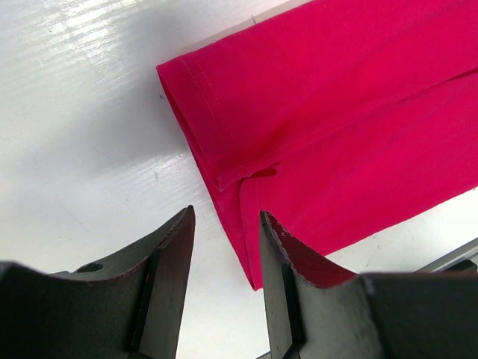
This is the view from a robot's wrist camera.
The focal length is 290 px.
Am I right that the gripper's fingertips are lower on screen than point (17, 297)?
No
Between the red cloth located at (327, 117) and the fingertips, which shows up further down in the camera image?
The fingertips
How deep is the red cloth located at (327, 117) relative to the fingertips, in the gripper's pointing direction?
0.086 m
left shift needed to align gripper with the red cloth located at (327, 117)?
No
